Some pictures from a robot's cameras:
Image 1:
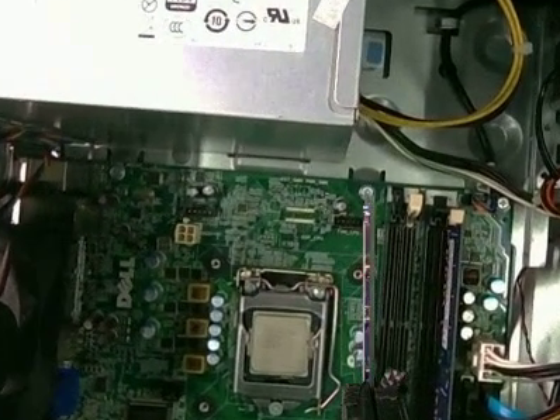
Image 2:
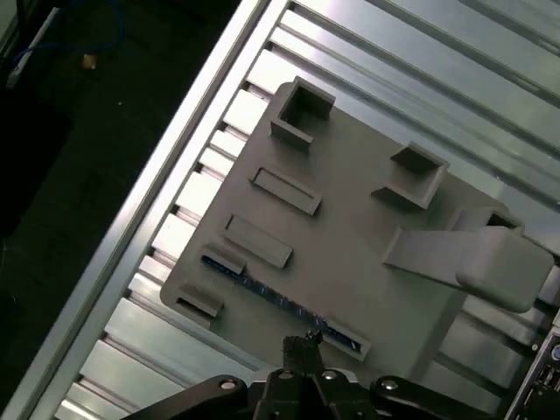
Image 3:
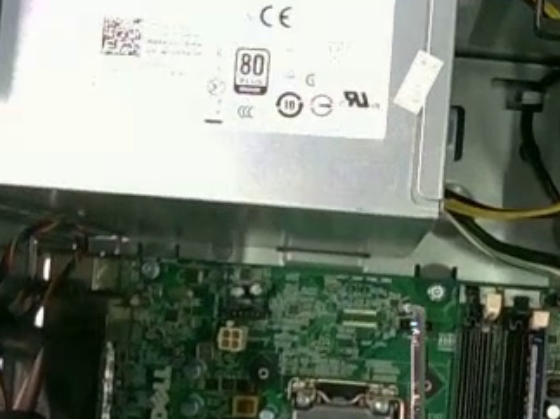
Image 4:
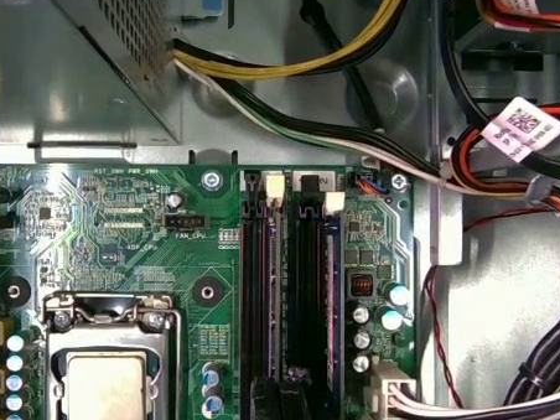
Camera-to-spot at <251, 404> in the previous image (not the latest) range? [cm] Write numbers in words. Thirty-one centimetres
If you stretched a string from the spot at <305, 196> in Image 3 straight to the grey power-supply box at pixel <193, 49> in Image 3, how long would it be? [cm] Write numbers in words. Five centimetres
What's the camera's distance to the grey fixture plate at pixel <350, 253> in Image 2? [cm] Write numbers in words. Twenty-eight centimetres
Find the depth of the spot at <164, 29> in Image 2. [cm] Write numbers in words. One hundred twelve centimetres
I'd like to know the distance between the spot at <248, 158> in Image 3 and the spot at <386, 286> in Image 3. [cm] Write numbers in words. Fifteen centimetres
